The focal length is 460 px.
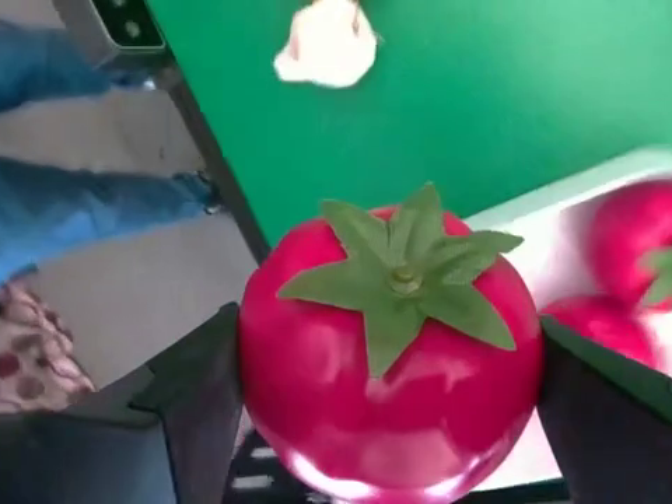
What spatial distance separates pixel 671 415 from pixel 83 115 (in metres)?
1.47

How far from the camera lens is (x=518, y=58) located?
0.24m

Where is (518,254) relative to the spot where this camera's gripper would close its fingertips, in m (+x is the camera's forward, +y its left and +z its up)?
(0.168, -0.098, 0.018)

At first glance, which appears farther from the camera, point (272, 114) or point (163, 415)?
point (272, 114)

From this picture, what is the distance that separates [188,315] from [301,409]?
4.668ft

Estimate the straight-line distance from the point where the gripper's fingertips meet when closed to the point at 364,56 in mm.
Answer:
183

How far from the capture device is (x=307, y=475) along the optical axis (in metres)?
0.09

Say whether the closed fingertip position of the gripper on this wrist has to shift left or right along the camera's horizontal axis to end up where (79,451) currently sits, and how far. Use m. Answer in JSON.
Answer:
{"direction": "left", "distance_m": 0.040}

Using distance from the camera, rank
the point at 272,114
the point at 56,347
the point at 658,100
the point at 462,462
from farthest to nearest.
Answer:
the point at 56,347 → the point at 272,114 → the point at 658,100 → the point at 462,462

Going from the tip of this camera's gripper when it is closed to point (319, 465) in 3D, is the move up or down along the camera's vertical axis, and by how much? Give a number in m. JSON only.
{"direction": "down", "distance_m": 0.021}

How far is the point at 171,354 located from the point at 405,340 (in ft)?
0.13

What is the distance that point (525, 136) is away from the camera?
0.26 meters

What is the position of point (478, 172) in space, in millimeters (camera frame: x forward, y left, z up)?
(270, -86, 48)

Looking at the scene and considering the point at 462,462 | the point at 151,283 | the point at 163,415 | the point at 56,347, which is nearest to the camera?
the point at 163,415

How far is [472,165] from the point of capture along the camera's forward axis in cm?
27.0

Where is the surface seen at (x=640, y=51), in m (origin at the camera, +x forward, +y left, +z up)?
(0.224, -0.156, 0.103)

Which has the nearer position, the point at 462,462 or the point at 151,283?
the point at 462,462

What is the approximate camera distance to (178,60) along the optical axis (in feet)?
0.99

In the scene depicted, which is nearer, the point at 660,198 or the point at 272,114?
the point at 660,198

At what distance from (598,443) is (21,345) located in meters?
1.81

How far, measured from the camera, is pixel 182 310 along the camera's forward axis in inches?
56.00

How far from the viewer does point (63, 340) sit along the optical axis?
1.60 m

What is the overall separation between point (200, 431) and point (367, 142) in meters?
0.24

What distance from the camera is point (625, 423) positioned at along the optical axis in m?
0.07

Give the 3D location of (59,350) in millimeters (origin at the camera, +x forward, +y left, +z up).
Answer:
(1568, 933, -334)

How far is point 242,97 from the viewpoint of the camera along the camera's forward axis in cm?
29.7

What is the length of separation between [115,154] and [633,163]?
1320 mm
